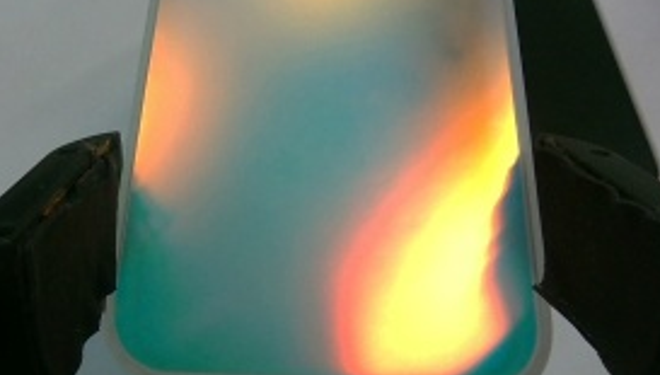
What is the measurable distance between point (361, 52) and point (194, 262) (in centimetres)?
4.9

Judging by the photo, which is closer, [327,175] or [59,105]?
[327,175]

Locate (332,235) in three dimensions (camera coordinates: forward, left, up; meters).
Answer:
(0.090, 0.000, -0.008)

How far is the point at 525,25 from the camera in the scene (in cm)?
23.7

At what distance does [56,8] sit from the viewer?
24.1 cm

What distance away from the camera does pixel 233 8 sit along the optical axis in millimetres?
100

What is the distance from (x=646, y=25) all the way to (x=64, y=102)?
0.268m

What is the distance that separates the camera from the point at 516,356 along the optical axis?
0.286 ft

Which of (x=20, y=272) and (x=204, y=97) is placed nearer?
(x=20, y=272)

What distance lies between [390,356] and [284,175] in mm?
34

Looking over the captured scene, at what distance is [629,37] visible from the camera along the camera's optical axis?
251 mm

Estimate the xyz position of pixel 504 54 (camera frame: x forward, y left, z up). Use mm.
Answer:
(98, -32, 25)

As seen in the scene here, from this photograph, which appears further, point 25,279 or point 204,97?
point 204,97

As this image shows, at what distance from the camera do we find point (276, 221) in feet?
0.296

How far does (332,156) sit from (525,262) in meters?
0.036

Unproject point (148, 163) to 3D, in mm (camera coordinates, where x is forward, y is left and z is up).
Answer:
(93, 33, 4)

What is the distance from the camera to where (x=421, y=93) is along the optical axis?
96 millimetres

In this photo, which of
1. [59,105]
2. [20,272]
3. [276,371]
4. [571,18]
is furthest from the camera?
[571,18]

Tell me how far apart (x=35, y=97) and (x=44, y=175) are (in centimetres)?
16.8

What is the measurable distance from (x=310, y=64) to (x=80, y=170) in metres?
0.045

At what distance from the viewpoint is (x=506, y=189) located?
0.304 ft

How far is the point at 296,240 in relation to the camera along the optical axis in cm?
9.0

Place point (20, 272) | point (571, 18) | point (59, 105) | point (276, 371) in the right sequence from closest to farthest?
point (20, 272) < point (276, 371) < point (59, 105) < point (571, 18)
